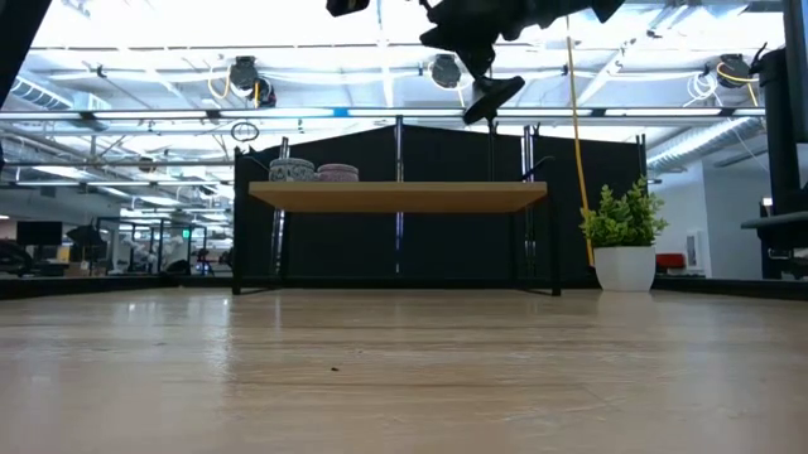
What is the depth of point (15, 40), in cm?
39.9
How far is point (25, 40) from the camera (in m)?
0.409
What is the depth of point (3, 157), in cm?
40.7
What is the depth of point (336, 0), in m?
0.471
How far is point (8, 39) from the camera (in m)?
0.392
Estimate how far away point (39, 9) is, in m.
0.413
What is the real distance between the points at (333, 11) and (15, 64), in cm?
32.4
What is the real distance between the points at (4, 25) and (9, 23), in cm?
0.6
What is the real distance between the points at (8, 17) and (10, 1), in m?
0.014
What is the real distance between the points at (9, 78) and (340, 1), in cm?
34.8
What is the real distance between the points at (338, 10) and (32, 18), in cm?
30.7
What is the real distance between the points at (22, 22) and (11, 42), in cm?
2.2
